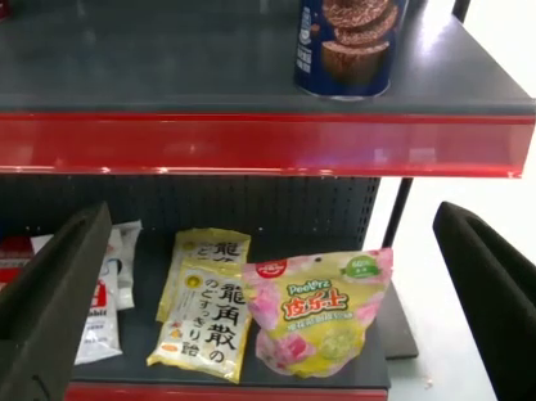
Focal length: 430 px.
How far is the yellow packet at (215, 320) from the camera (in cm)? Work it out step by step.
True size ≈ 12.0 cm
Edge pixels: (170, 311), (248, 327)
Apparent size = √((248 − 170)² + (327 − 311)²) = 80 px
Distance = focal length × true size / apparent size = 430 × 12.0 / 80 = 64.5 cm
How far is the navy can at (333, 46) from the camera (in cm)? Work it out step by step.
True size ≈ 6.1 cm
Edge pixels: (297, 43), (395, 51)
Apparent size = √((395 − 297)² + (51 − 43)²) = 98 px
Distance = focal length × true size / apparent size = 430 × 6.1 / 98 = 26.8 cm
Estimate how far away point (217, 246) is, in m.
0.73
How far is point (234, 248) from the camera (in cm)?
73.6
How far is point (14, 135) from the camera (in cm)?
28.0
